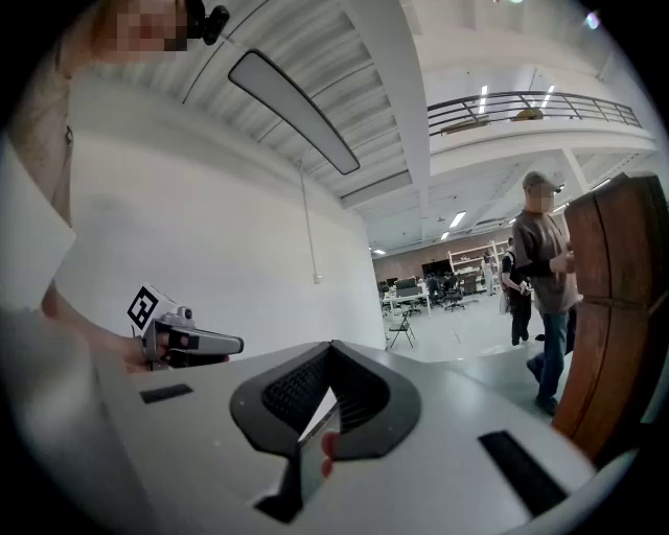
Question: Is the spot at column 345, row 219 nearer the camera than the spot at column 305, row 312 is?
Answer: nope

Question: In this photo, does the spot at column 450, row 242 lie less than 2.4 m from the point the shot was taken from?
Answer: nope

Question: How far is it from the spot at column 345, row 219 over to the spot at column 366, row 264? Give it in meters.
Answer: ~0.92 m

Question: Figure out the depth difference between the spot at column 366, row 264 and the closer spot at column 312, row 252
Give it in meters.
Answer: ~1.33 m

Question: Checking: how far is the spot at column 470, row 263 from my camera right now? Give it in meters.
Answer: ~4.79 m

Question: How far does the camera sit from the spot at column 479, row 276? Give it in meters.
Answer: ~4.63 m

